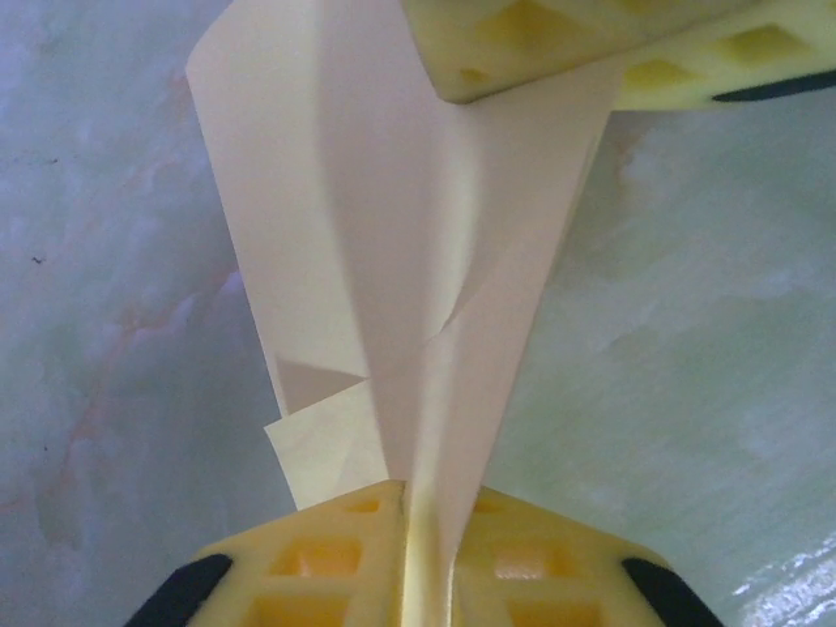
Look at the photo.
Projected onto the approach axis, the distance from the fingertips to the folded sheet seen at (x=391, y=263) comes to 3.7 cm.
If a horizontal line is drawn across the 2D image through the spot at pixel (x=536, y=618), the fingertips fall above it.
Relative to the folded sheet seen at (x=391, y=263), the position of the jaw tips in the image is lower.
